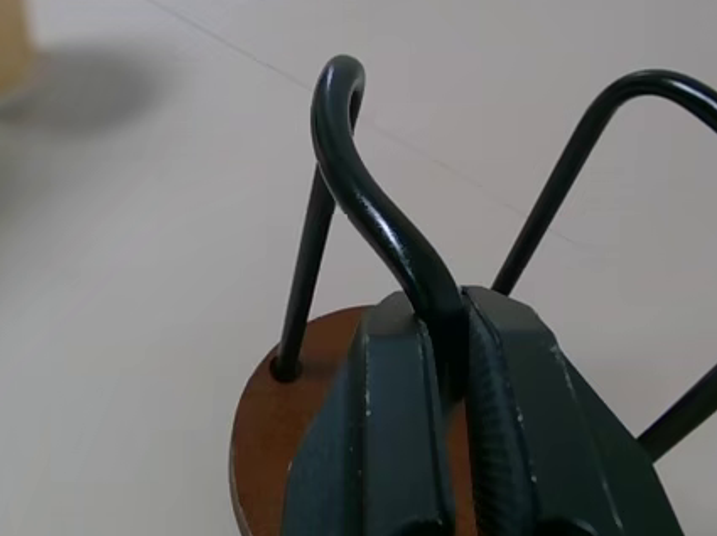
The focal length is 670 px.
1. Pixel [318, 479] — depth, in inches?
2.6 in
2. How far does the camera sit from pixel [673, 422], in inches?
4.5 in
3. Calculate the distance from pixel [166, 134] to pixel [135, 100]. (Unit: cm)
3.0 cm
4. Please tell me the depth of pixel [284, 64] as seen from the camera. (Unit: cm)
37.2 cm
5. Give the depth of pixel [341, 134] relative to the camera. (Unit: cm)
9.2 cm
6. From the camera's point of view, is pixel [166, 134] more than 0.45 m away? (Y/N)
N
